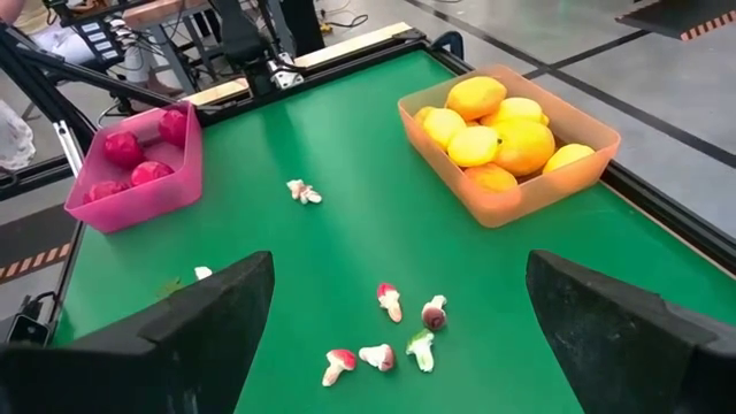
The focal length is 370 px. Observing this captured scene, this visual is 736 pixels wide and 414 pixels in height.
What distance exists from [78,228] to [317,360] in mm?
517

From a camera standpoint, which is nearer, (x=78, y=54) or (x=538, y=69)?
(x=78, y=54)

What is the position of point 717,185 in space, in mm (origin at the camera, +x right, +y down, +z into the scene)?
(1398, -82, 1493)

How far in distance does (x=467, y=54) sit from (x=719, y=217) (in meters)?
1.85

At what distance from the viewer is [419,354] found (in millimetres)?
357

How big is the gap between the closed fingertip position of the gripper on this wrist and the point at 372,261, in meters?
0.35

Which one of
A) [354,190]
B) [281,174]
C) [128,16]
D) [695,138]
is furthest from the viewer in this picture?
[128,16]

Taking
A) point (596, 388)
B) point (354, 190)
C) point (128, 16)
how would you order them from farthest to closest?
point (128, 16), point (354, 190), point (596, 388)

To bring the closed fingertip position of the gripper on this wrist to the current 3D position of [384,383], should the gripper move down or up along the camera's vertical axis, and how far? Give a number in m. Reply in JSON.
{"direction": "down", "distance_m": 0.149}

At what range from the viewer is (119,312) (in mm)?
483

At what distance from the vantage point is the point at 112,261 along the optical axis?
1.818ft

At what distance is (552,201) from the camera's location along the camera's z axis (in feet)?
1.50

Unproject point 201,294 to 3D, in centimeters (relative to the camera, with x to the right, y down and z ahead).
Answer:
(-3.4, 1.8, 7.8)

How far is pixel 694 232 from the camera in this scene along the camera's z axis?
38.9 centimetres

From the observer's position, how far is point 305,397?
359mm

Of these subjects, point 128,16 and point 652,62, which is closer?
point 128,16

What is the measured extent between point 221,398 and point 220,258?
46.7cm

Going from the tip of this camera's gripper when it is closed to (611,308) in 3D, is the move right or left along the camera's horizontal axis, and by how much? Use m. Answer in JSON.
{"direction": "right", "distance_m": 0.038}

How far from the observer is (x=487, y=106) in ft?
1.67

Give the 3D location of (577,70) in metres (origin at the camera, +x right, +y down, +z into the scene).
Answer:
(1.289, -0.828, 2.282)

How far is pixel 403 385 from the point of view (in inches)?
13.76

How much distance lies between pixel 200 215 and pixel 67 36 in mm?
2188

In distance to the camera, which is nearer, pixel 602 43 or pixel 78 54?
pixel 78 54

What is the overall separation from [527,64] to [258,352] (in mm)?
2607

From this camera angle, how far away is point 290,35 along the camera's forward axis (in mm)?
2414

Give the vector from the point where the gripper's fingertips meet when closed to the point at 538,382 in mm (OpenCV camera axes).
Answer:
(141, 137, 220)

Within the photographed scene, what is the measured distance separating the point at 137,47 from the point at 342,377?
99.43 inches
